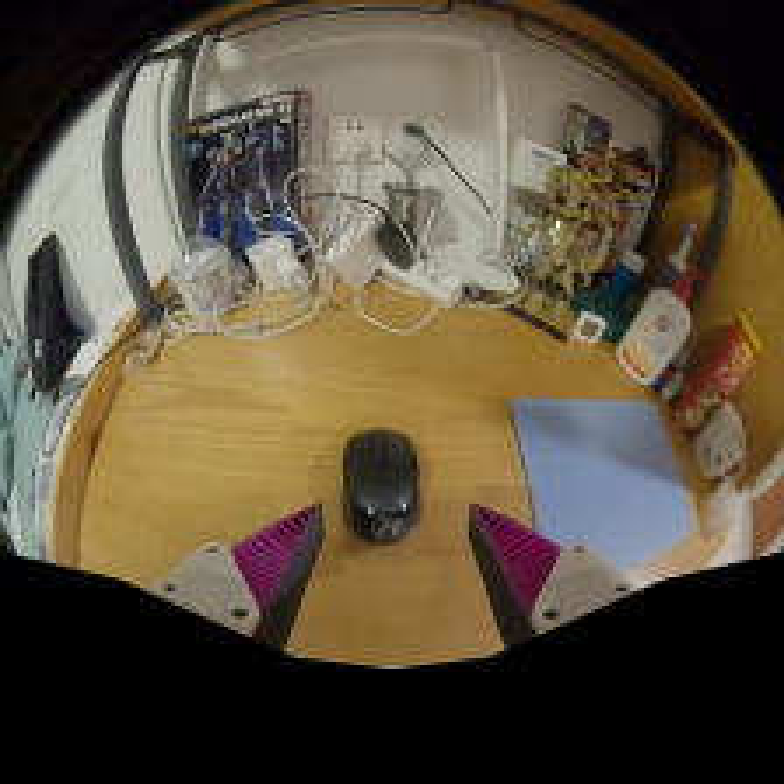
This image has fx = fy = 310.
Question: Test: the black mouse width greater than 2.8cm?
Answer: Yes.

